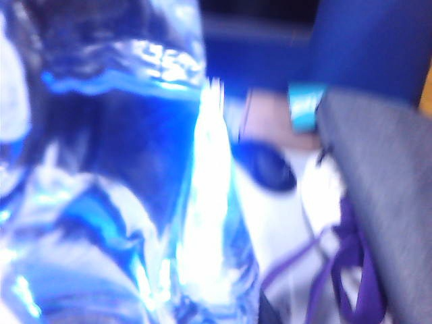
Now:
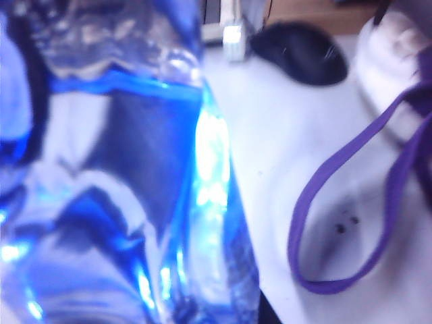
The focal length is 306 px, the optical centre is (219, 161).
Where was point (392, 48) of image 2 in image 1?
[326, 186]
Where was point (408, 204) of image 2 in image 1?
[326, 303]
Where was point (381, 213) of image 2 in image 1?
[308, 308]
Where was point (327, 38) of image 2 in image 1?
[285, 160]
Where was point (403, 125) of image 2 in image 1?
[330, 245]
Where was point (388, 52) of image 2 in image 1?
[323, 187]
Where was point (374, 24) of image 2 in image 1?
[317, 162]
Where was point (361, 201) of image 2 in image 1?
[295, 297]
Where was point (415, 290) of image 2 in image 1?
out of view
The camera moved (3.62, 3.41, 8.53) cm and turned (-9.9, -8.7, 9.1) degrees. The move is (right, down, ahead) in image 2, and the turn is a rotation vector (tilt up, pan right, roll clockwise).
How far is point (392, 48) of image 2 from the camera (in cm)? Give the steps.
In image 1: (326, 186)
Lens distortion: small
Without the rotation = (326, 186) rotated by (9.9, 8.7, -9.1) degrees = (381, 111)
Shift in y = 111 - 48 = 63 px
Pixels from centre = 111 - 161 = -50 px
Depth = (focal length * move down - pixels from centre * move ahead) / shift = (306 * 3.41 - (-50) * 8.53) / 63 = (1043.46 - (-426.5)) / 63 = 1469.96 / 63 = 23.3 cm
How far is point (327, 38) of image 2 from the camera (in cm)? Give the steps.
In image 1: (285, 160)
Lens distortion: small
Without the rotation = (285, 160) rotated by (9.9, 8.7, -9.1) degrees = (332, 90)
Shift in y = 90 - 38 = 52 px
Pixels from centre = 90 - 161 = -71 px
Depth = (focal length * move down - pixels from centre * move ahead) / shift = (306 * 3.41 - (-71) * 8.53) / 52 = (1043.46 - (-605.63)) / 52 = 1649.09 / 52 = 31.7 cm
